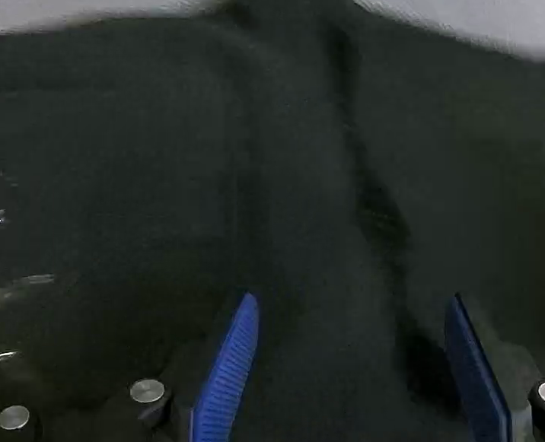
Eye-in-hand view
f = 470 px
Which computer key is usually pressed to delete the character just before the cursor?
The Backspace key
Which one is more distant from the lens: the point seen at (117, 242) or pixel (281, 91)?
Pixel (281, 91).
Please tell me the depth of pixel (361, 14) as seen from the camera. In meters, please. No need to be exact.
0.23 meters.
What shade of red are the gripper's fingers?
They're blue, not red.
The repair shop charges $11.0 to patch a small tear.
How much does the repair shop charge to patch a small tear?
It charges $11.0.
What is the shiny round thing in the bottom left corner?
It looks like the metal head of a screw or bolt.
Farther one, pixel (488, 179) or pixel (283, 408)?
Pixel (488, 179).
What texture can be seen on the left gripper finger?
It has fine parallel ridges across its surface.
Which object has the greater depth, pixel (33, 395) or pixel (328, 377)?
Pixel (328, 377).
